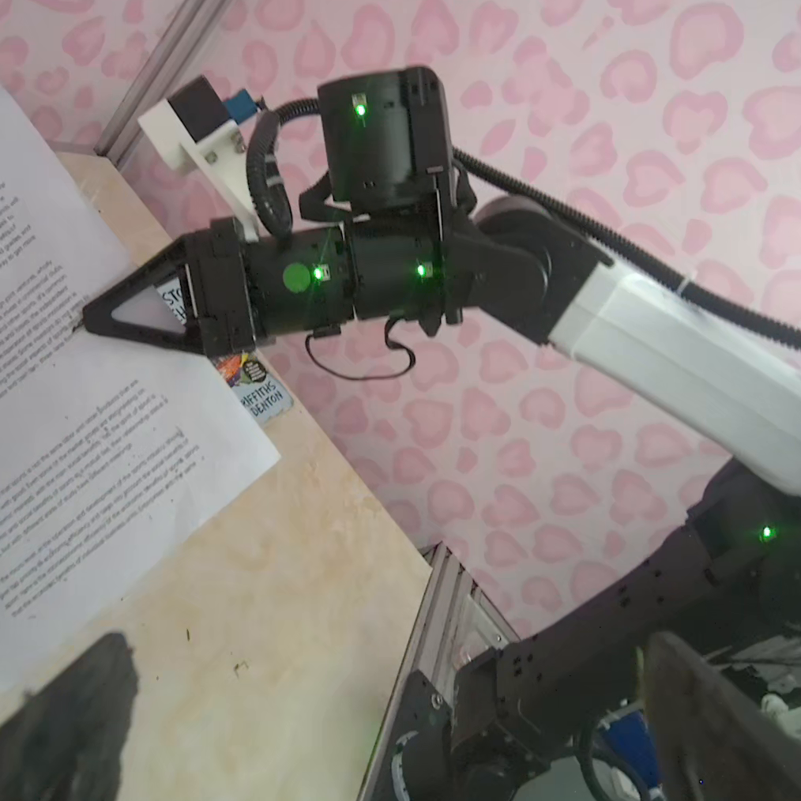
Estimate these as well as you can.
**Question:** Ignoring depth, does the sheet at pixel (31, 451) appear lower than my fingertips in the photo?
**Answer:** no

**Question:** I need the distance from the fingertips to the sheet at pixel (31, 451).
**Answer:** roughly 290 millimeters

